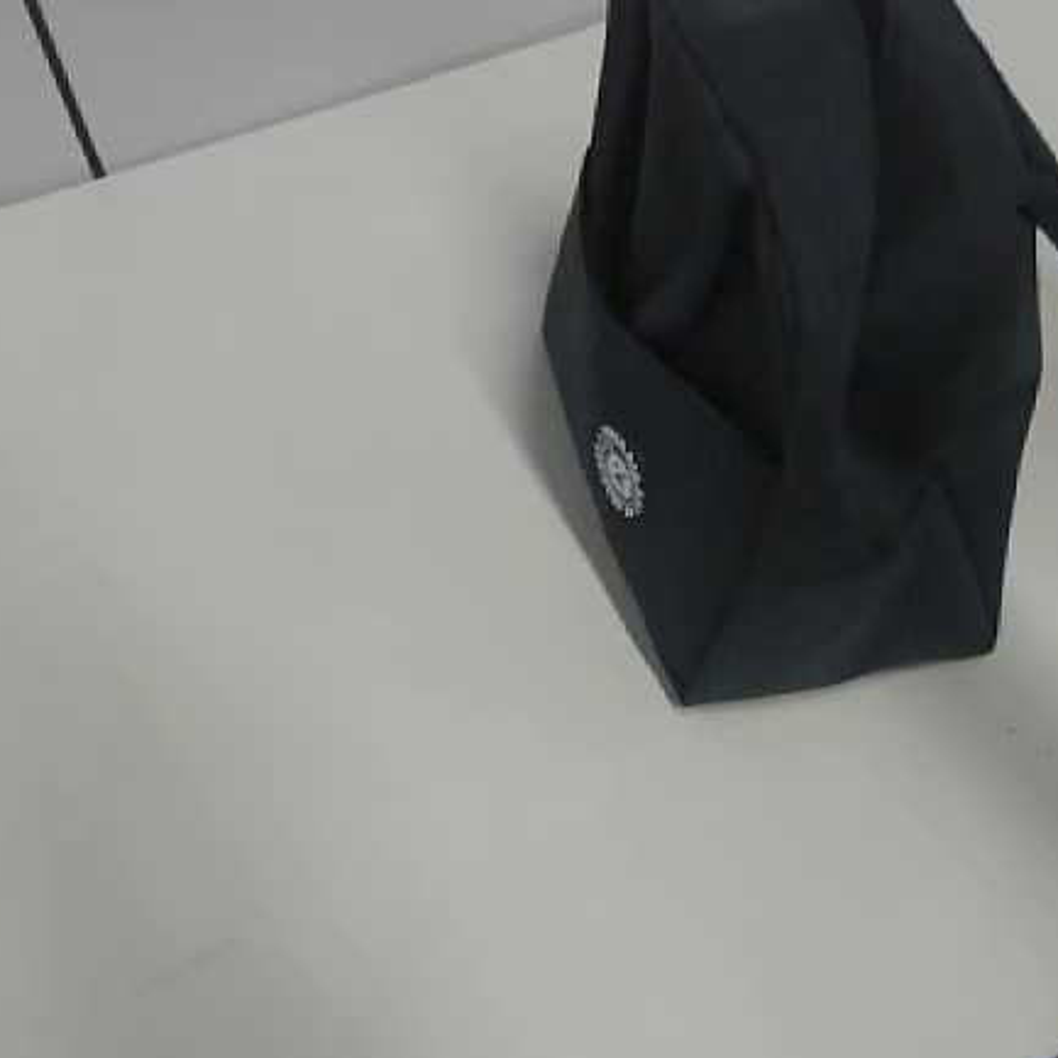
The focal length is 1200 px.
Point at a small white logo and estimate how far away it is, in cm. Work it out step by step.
Pixel: (616, 470)
Endpoints: (603, 426), (633, 516)
Apparent size = √((633 − 603)² + (516 − 426)²) = 95 px
Actual size ≈ 3.3 cm
Depth = focal length × actual size ÷ apparent size = 1200 × 3.3 ÷ 95 = 41.7 cm
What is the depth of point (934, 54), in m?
0.339
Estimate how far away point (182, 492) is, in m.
0.481
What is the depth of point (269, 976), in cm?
36.9
